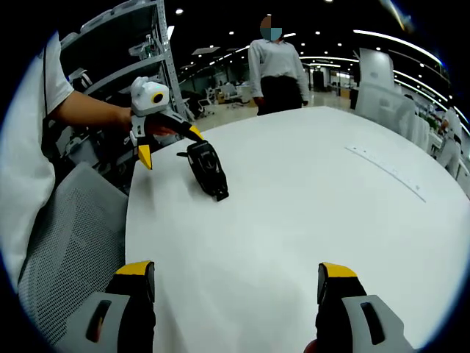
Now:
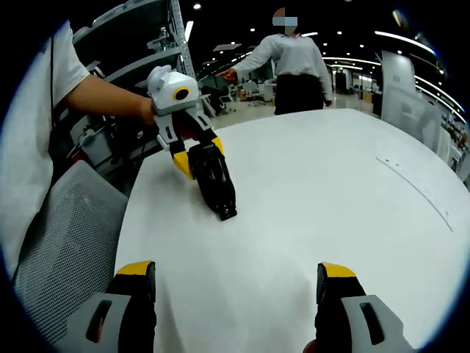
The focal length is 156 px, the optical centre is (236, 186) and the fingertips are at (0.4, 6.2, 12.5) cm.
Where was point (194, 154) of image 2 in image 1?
[192, 150]
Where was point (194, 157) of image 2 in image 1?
[194, 153]
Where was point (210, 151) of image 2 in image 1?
[205, 147]
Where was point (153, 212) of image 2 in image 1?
[153, 209]
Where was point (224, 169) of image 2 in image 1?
[217, 161]
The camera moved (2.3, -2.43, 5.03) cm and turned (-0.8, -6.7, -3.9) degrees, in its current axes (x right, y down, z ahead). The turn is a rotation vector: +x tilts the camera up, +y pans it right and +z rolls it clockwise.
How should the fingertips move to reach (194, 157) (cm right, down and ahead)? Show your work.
In image 1: (194, 153)
Lens distortion: small
Without the rotation = (194, 153) rotated by (0.8, 6.7, 3.9) degrees = (215, 149)
Parallax in x = 215 - 194 = 21 px
Pixels from centre = 215 - 236 = -21 px
Depth = (focal length × move right - pixels from centre × move ahead) / parallax = (156 × 2.3 - (-21) × 5.03) / 21 = (358.8 - (-105.63)) / 21 = 464.43 / 21 = 22.1 cm
Right of the camera ≈ -6.2 cm
Down from the camera ≈ -4.2 cm
Offset = (right, down, depth) - fingertips = (-6.2, -4.2, 22.1) - (0.4, 6.2, 12.5) = (-6.6, -10.4, 9.6) cm
Is that point where the fingertips would close? no
